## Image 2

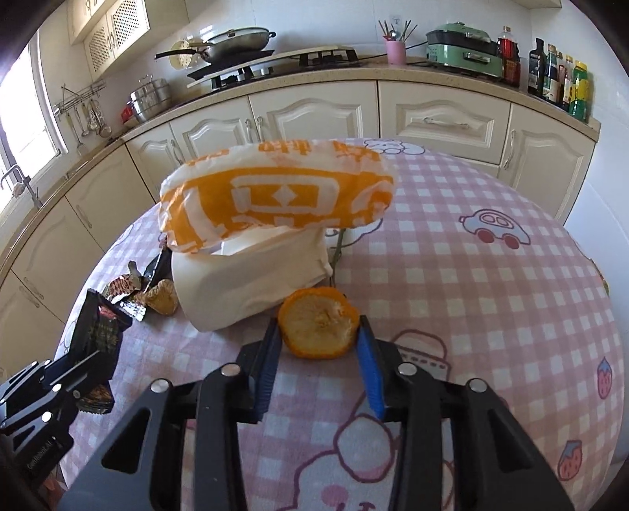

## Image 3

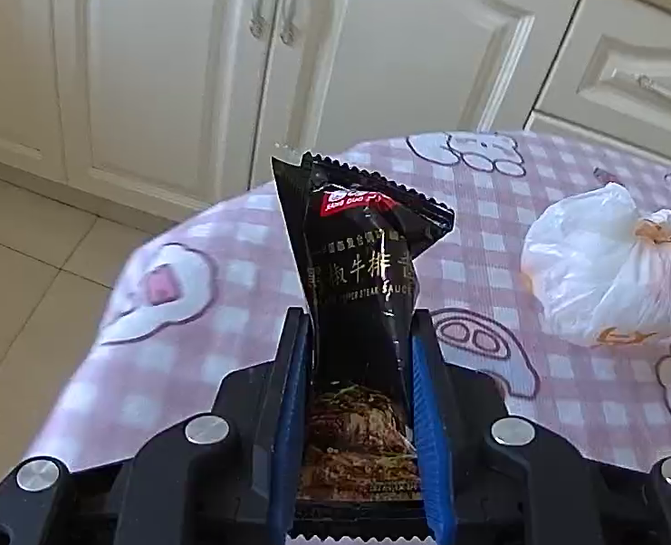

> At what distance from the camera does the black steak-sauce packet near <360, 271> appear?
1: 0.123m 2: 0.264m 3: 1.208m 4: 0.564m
1
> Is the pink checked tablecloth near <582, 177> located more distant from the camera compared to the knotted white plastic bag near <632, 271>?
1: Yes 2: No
1
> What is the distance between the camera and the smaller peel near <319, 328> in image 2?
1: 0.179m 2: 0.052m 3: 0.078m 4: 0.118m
4
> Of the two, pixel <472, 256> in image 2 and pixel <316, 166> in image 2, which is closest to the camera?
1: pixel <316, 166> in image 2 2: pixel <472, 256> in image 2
1
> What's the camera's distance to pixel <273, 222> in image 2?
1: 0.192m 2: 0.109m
2
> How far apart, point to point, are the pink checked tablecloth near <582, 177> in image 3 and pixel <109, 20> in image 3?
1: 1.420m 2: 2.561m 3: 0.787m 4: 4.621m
3
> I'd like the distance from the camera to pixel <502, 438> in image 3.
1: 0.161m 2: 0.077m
2
